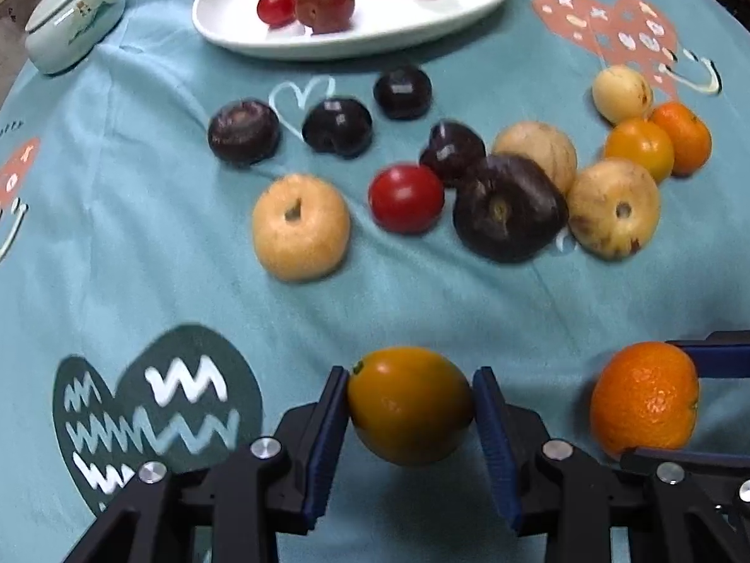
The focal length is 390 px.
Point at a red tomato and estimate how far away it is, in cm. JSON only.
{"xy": [404, 194], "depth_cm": 15.9}
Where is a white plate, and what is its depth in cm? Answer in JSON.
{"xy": [390, 17], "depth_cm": 22.8}
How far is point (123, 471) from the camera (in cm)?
13.1
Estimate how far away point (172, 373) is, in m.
0.150
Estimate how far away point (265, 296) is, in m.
0.165
